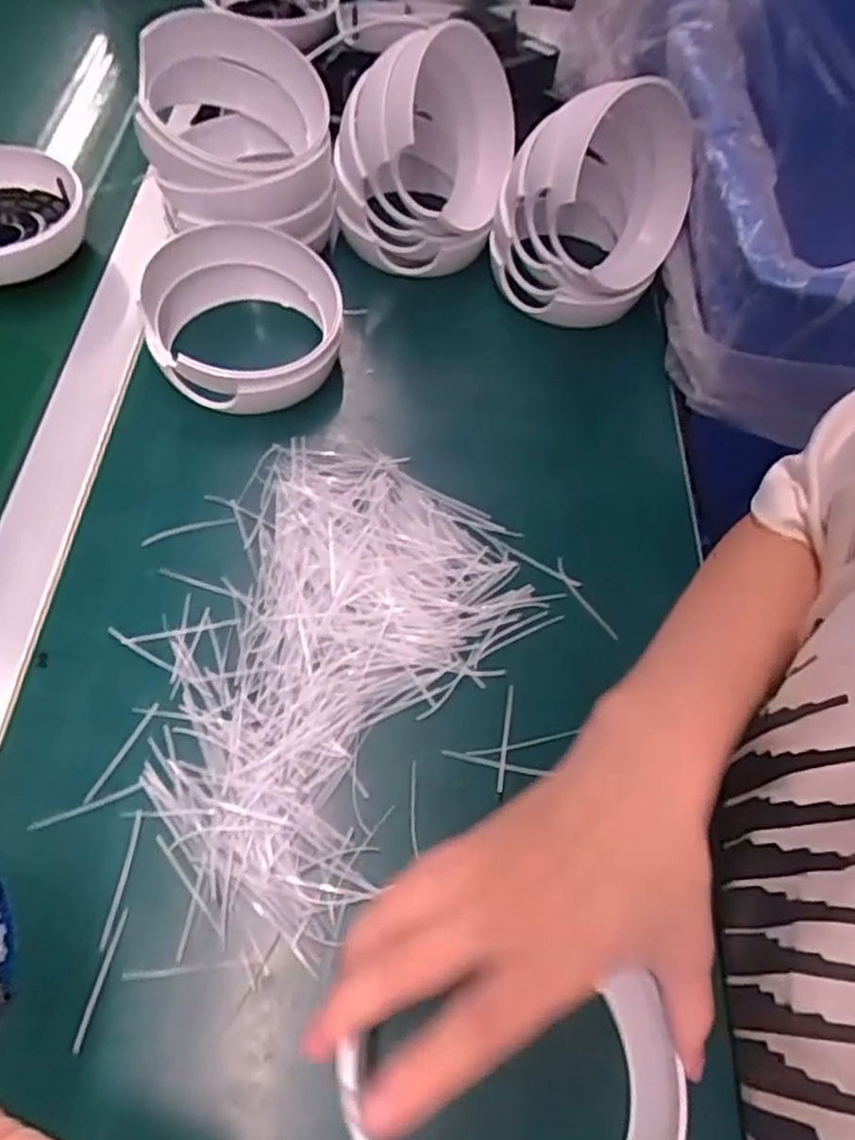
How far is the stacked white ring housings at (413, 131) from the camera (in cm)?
51.2
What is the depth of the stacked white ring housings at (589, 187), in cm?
49.7
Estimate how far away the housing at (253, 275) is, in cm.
45.8
